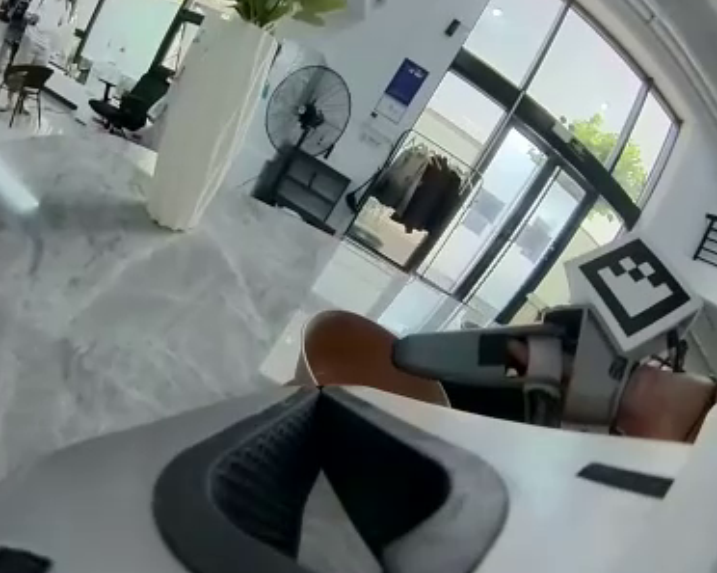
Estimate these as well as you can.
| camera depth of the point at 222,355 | 7.3 inches |
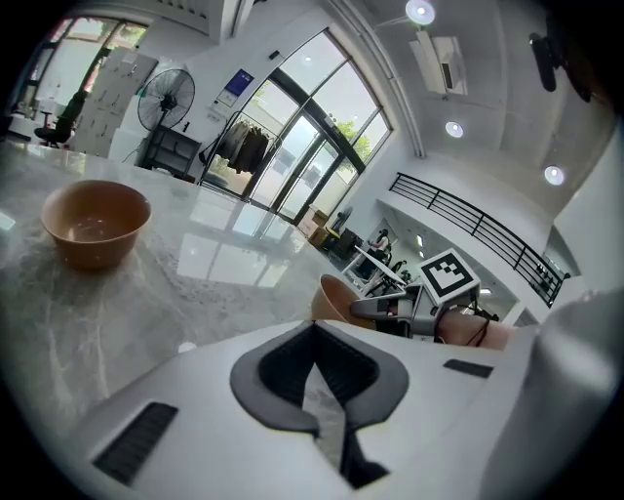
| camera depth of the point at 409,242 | 247.9 inches |
